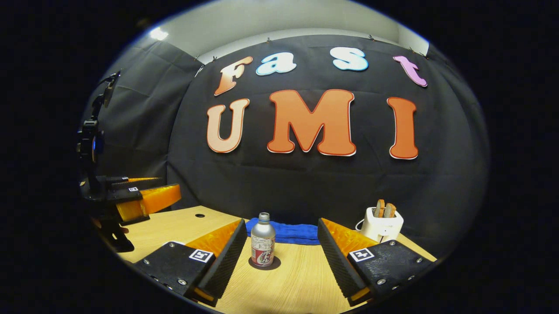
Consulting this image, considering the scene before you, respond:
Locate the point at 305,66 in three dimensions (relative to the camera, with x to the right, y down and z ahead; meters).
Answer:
(0.119, -0.522, 0.528)

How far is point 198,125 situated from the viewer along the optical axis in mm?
660

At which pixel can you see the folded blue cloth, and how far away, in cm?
[288, 232], 41.3 cm

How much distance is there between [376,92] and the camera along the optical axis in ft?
1.313

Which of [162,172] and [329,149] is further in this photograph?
[162,172]

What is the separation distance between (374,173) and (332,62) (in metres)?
0.607

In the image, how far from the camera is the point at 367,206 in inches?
16.53

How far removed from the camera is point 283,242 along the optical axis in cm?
39.1

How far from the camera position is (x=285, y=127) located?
0.502 metres

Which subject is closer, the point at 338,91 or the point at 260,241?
the point at 260,241

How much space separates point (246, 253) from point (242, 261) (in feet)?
0.127

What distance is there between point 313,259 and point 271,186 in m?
0.341

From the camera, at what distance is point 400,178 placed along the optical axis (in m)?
0.363

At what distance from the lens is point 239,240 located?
109 mm

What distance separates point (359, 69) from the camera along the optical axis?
43.3 cm

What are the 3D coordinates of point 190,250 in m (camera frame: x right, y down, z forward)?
(-0.062, 0.069, 0.060)

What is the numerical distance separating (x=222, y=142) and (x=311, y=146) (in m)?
0.399

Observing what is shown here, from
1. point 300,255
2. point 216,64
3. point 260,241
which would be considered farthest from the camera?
point 216,64
